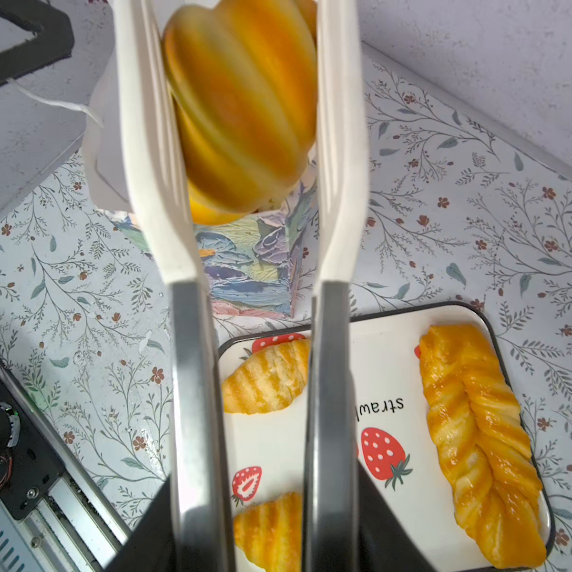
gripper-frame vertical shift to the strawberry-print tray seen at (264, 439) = 10 in down
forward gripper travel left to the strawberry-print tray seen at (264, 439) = 8 in
